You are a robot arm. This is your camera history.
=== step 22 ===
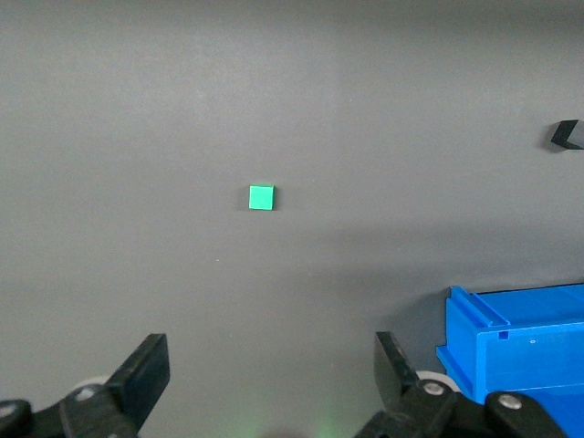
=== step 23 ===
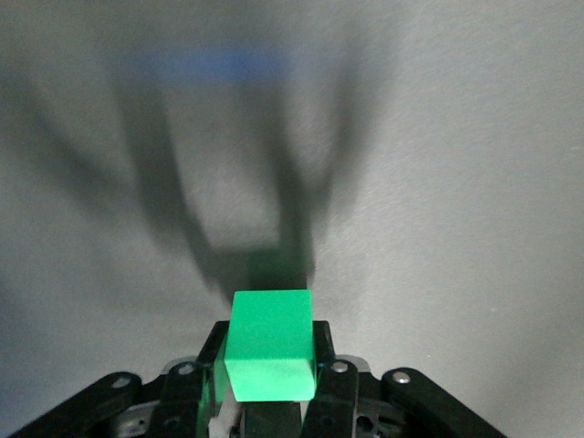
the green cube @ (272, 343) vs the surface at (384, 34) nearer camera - The surface at (384, 34)
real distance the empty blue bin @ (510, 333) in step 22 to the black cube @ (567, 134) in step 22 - 311 millimetres
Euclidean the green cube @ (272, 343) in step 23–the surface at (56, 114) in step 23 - 112 millimetres
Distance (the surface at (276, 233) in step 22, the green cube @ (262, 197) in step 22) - 77 millimetres
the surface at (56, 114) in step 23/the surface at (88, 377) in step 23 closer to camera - The surface at (56, 114) in step 23
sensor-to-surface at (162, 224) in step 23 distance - 145 millimetres
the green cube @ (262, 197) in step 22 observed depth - 548 millimetres
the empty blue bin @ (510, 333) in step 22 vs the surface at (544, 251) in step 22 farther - The surface at (544, 251) in step 22
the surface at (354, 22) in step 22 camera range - 519 millimetres
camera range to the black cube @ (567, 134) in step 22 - 528 millimetres
